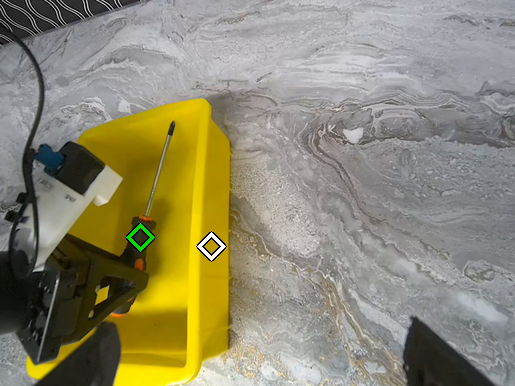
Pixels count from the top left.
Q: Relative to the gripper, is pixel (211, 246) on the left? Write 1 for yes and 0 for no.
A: 1
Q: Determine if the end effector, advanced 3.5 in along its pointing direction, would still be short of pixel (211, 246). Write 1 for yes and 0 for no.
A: 1
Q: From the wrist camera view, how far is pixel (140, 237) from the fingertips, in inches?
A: Roughly 9.7 in.
